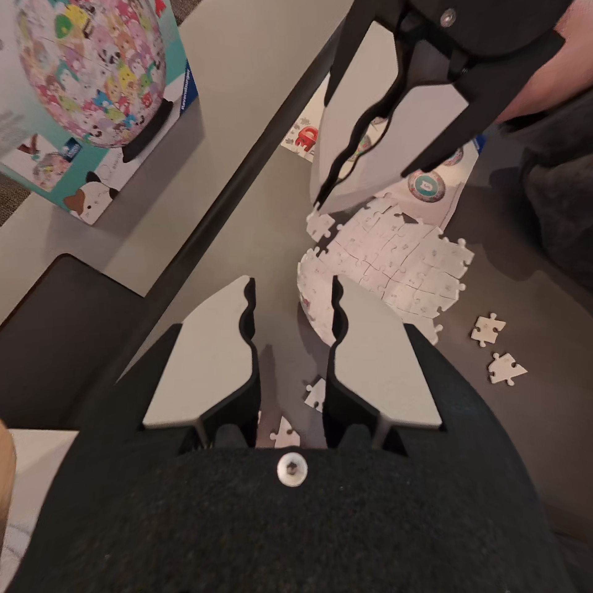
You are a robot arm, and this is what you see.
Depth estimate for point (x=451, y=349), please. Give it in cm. Somewhere near 26.2 centimetres.
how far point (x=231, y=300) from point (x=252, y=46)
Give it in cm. Best guess: 36.7 centimetres.
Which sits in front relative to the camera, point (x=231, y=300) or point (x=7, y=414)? Point (x=231, y=300) is nearer the lens.
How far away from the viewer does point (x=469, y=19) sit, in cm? Estimated at 10.7 centimetres.
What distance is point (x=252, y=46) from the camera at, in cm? Somewhere near 30.3 centimetres.
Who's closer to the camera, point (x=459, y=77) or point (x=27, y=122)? Point (x=459, y=77) is closer.
